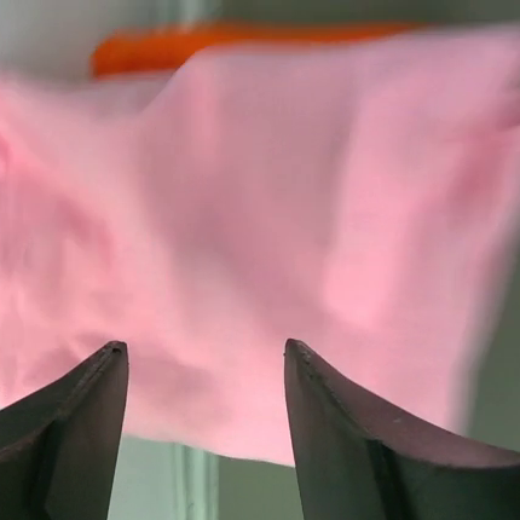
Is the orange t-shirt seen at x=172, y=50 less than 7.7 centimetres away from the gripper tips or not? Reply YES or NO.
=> NO
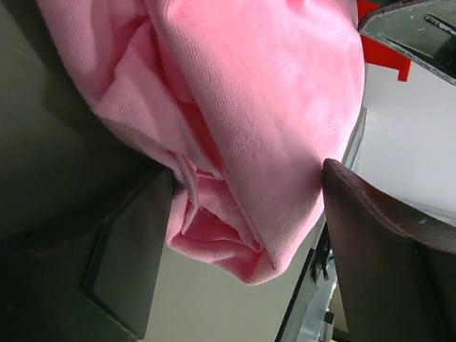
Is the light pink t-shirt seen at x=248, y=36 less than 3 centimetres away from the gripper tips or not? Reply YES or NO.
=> NO
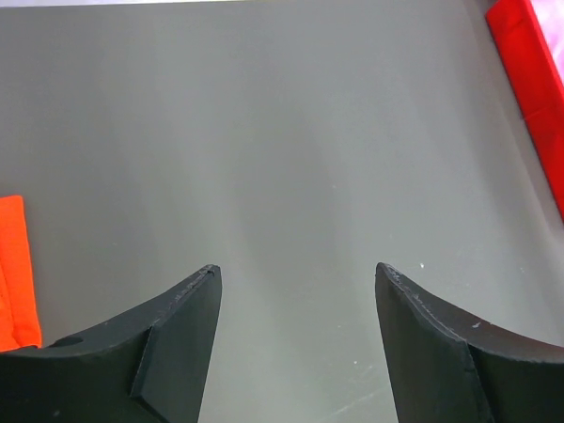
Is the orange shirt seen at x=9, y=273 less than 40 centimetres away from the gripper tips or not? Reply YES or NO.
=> YES
